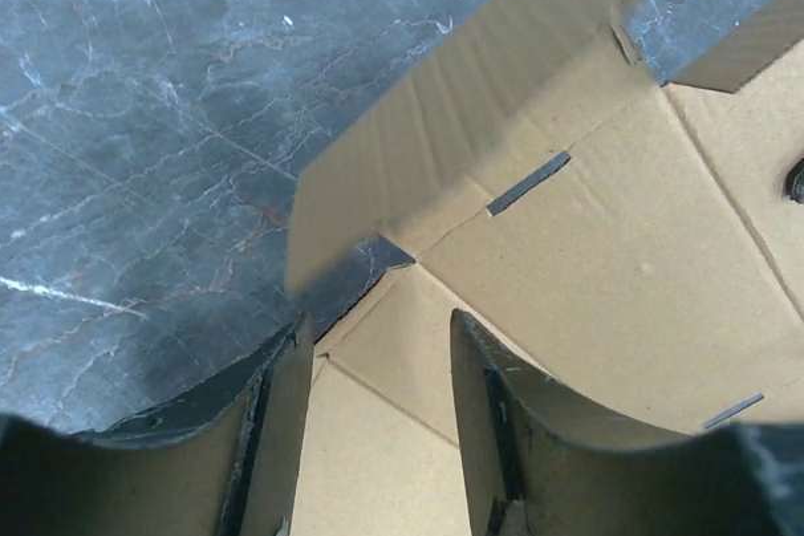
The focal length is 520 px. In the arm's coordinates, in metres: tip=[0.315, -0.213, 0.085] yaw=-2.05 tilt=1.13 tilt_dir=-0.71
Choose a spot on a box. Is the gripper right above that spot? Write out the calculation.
Box: at (640, 275)
Going straight down, the gripper lands at: (333, 336)
Error right in the image ≈ 0.098 m
Error up in the image ≈ 0.019 m
Image right, in the arm's axes = (cos(yaw), sin(yaw)) = (cos(-2.05), sin(-2.05)) = (-0.461, -0.887)
Image up, in the arm's axes = (-sin(yaw), cos(yaw)) = (0.887, -0.461)
Move = error right × image right + error up × image up = 0.098 × (-0.461, -0.887) + 0.019 × (0.887, -0.461) = (-0.028, -0.096) m
New position = tip + move = (0.315, -0.213) + (-0.028, -0.096) = (0.287, -0.309) m
Length of the move = √((-0.028)² + (-0.096)²) = 0.100 m
Lined up (within 0.02 m)? 0.100 ≥ 0.02, so no
